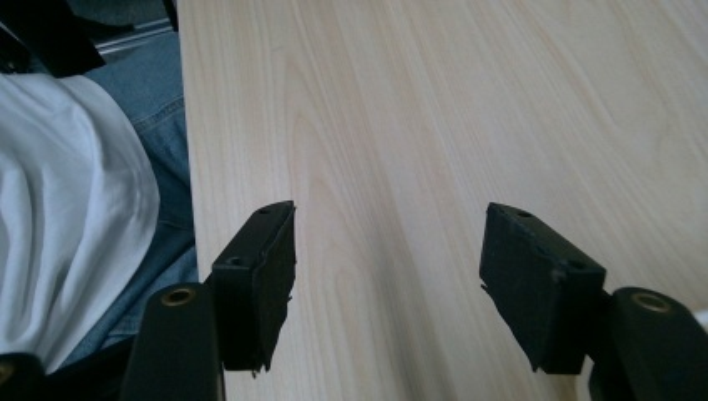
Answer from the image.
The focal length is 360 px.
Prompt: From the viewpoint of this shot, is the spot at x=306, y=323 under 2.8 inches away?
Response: No.

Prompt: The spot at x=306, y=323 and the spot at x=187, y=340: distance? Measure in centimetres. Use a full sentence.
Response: The real-world distance between the spot at x=306, y=323 and the spot at x=187, y=340 is approximately 12.0 centimetres.

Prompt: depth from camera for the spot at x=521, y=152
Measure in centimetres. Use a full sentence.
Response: From the lens, the spot at x=521, y=152 is about 18.9 centimetres away.

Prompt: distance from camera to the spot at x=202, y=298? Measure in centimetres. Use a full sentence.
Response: Looking through the camera, the spot at x=202, y=298 is about 6.6 centimetres away.

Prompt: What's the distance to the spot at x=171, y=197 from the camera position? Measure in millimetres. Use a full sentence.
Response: The range from the camera to the spot at x=171, y=197 is 330 millimetres.

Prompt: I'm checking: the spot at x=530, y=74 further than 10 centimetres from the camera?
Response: Yes.

